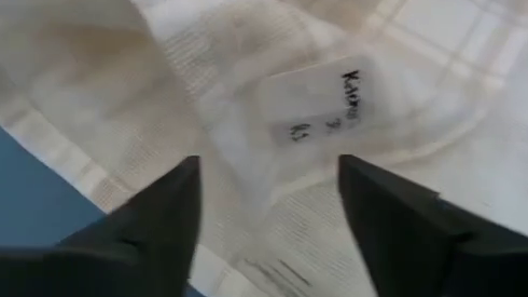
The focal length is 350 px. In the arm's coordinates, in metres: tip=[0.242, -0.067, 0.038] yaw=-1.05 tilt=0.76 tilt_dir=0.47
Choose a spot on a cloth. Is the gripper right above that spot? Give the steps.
Cloth: pixel (111, 106)
Spot straight below the gripper: (254, 199)
Offset right in the image ≈ -0.067 m
Offset up in the image ≈ 0.043 m
Image right, in the arm's axes = (cos(yaw), sin(yaw)) = (cos(-1.05), sin(-1.05)) = (0.498, -0.867)
Image up, in the arm's axes = (-sin(yaw), cos(yaw)) = (0.867, 0.498)
Move = offset right · image right + offset up · image up = -0.067 · (0.498, -0.867) + 0.043 · (0.867, 0.498) = (0.004, 0.080) m
Goal = tip + move = (0.242, -0.067) + (0.004, 0.080) = (0.246, 0.013) m
Distance to move = √(0.004² + 0.080²) = 0.080 m
Lined up (within 0.02 m)? 0.080 ≥ 0.02, so no
